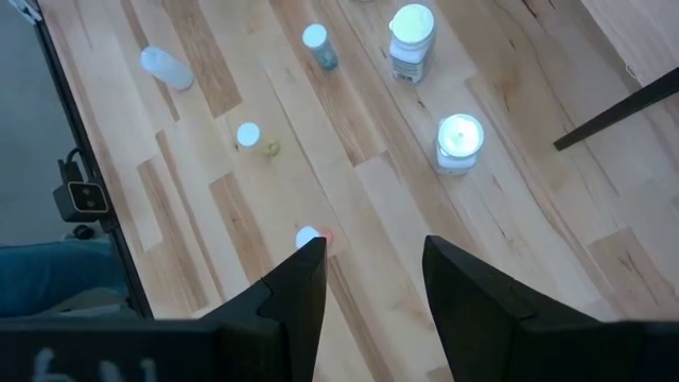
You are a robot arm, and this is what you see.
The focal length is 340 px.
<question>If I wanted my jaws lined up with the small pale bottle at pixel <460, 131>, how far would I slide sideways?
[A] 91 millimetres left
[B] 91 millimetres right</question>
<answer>B</answer>
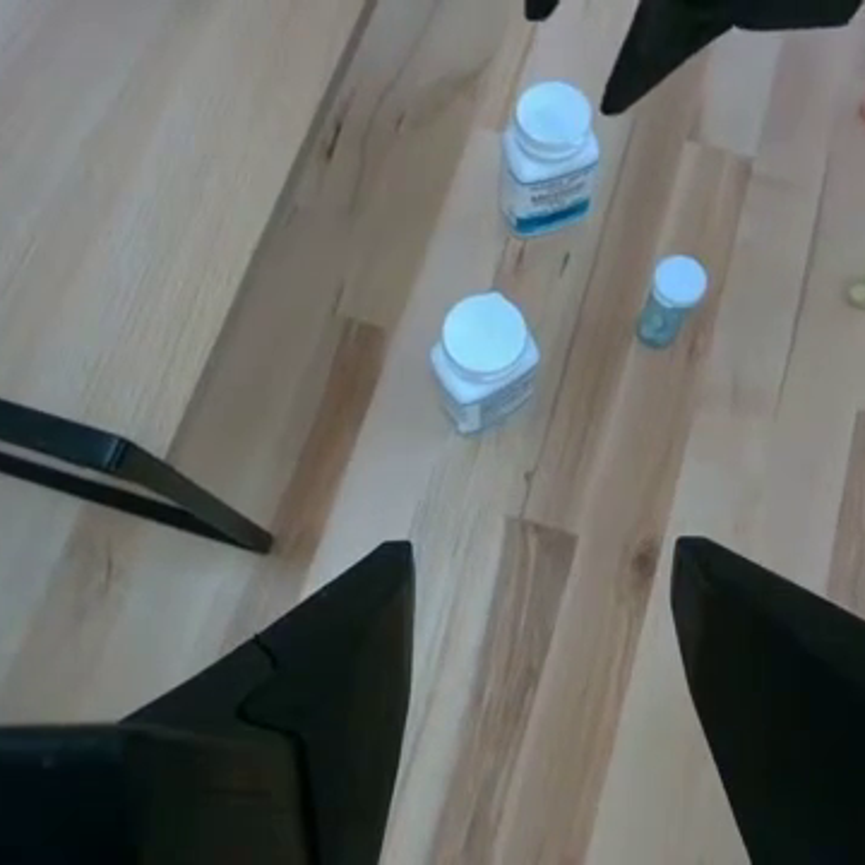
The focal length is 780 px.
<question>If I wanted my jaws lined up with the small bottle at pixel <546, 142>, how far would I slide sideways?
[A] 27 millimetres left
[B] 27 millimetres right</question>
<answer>B</answer>
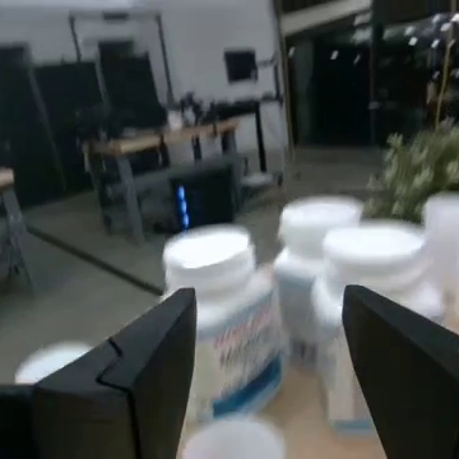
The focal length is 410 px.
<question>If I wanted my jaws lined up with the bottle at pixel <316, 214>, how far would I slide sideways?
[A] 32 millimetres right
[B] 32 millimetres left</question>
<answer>A</answer>
